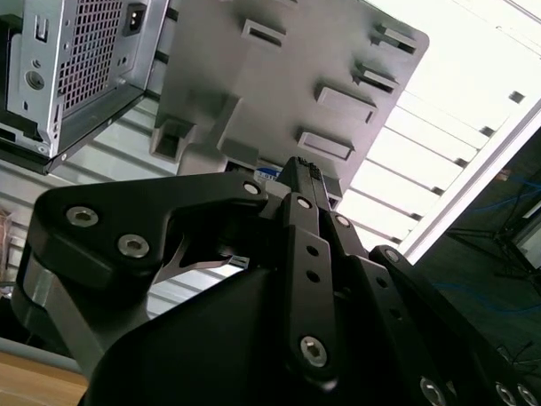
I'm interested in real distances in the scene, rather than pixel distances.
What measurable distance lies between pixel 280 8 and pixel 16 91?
213 mm

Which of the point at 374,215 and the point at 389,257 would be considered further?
the point at 374,215

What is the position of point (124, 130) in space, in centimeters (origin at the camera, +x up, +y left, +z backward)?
(7.8, 15.5, -37.5)

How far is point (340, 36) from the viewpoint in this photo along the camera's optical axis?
310 millimetres

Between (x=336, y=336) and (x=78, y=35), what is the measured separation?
0.756 ft

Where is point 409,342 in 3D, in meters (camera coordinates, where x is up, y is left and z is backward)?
(-0.030, -0.030, -0.076)

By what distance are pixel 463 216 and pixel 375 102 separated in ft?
3.88

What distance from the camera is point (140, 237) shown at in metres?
0.08

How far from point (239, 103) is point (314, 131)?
0.08 metres

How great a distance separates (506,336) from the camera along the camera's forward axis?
1722mm

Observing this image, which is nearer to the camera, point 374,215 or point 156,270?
point 156,270

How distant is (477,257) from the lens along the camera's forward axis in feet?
4.74

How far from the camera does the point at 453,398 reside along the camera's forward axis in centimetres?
6.6

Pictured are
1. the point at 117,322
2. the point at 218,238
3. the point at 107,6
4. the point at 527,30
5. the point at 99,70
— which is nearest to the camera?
the point at 117,322

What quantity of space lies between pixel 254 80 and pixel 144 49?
10.3cm

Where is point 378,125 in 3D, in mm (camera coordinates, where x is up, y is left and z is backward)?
(78, -109, -351)

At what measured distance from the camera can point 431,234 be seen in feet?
1.41

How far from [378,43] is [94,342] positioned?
305 mm

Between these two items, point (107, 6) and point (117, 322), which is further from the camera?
point (107, 6)

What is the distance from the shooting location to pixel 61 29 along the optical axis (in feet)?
0.54

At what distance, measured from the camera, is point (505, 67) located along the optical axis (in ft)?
1.06

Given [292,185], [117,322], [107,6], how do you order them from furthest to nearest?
[107,6] > [292,185] > [117,322]

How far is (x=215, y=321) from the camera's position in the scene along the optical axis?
70 mm
